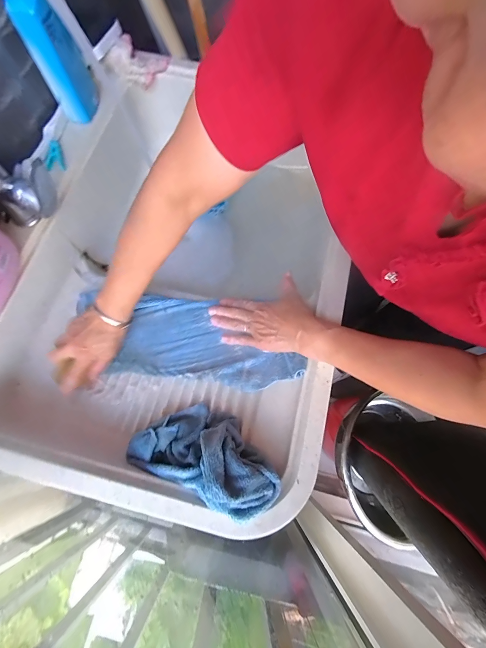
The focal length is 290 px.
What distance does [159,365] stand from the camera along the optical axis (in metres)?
0.471

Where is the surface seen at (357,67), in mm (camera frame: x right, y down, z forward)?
(68, -151, 173)

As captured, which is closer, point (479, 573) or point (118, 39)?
point (479, 573)

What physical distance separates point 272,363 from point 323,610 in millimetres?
483

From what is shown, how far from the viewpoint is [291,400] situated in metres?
0.431

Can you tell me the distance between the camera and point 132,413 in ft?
1.513

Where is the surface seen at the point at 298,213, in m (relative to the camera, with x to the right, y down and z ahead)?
(0.112, -0.222, 0.592)

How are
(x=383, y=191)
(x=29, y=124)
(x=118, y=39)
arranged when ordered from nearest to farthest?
(x=383, y=191), (x=29, y=124), (x=118, y=39)

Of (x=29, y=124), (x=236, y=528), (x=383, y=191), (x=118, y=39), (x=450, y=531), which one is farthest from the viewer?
(x=118, y=39)

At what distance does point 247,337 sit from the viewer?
1.495 ft

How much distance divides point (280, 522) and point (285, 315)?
267 mm

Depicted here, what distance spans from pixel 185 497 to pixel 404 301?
350 millimetres

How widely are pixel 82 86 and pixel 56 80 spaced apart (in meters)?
0.053

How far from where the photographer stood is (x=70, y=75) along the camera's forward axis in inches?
19.83

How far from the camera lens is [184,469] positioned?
37.1 centimetres

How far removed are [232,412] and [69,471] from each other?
222 millimetres

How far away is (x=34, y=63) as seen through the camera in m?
0.480

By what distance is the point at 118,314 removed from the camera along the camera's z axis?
0.440 metres

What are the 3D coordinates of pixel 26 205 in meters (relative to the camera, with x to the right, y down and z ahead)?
(-0.320, -0.175, 0.435)

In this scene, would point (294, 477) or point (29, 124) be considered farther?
point (29, 124)

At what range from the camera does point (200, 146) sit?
0.274 metres

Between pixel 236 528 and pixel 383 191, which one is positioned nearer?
pixel 383 191

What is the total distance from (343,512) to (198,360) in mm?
888
